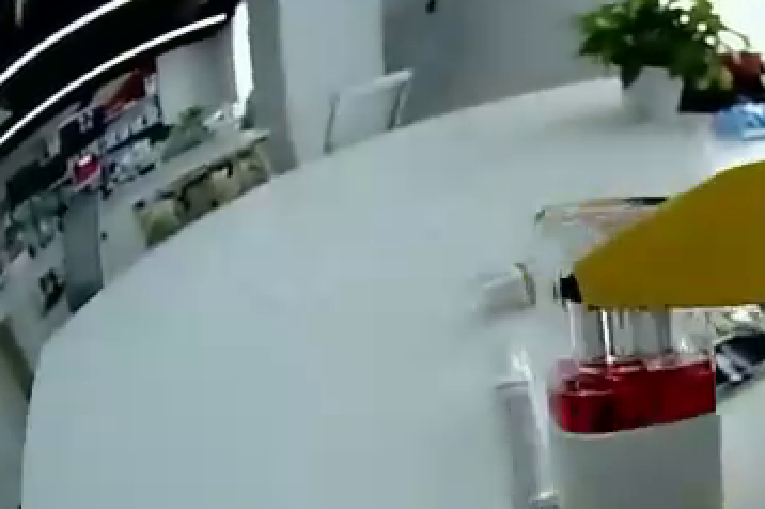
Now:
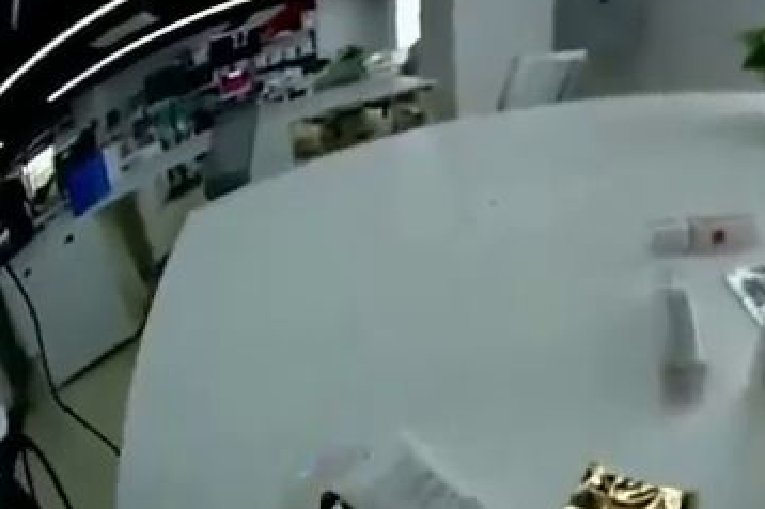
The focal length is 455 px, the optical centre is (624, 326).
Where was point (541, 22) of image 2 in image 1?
[370, 46]
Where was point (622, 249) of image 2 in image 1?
[451, 318]
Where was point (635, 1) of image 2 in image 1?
[464, 6]
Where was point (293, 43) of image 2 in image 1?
[139, 113]
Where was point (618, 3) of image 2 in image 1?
[446, 11]
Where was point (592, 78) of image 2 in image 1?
[424, 95]
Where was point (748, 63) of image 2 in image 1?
[583, 50]
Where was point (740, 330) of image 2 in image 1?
hidden
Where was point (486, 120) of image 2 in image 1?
[309, 171]
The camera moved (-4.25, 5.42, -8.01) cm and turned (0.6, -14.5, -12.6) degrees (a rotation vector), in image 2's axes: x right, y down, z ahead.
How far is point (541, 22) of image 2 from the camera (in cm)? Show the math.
Match in image 1: (370, 46)
Lens distortion: too large to triangulate
Depth ≈ 233.1 cm
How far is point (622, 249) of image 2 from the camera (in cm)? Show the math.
Match in image 1: (451, 318)
Lens distortion: too large to triangulate
Depth ≈ 44.7 cm
